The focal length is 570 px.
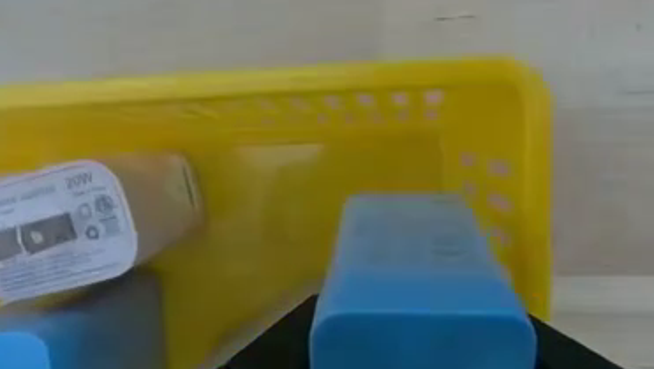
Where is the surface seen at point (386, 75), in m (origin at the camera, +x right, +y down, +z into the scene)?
(0.011, -0.020, 0.107)

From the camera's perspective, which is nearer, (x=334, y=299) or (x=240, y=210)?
(x=334, y=299)

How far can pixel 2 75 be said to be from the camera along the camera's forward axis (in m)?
0.18

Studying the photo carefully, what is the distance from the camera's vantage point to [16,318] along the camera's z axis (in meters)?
0.13

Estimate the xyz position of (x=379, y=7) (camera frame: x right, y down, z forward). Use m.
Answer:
(0.015, -0.048, 0.158)

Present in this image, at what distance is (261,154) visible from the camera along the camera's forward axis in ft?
0.54

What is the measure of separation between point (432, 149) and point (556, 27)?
4.5 cm

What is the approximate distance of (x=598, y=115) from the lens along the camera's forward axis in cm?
15.2

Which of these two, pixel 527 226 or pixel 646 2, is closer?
pixel 527 226

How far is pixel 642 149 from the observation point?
15.1cm

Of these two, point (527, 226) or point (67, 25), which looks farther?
point (67, 25)

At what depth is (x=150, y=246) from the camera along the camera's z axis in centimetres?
13.4

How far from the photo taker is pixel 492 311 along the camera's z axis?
0.223 feet

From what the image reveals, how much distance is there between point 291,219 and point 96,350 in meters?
0.06

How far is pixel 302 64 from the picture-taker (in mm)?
163

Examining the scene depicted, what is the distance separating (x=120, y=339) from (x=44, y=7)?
0.326 ft

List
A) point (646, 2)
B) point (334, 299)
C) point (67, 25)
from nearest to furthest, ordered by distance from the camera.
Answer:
point (334, 299) → point (646, 2) → point (67, 25)

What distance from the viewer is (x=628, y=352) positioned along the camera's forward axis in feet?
0.52

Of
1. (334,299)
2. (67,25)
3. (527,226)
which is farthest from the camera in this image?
(67,25)

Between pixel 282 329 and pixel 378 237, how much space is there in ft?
0.07

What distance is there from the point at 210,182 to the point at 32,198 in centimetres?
5.1

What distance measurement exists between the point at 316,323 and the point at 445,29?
110 millimetres

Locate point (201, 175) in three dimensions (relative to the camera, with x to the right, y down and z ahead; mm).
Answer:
(-36, -2, 166)
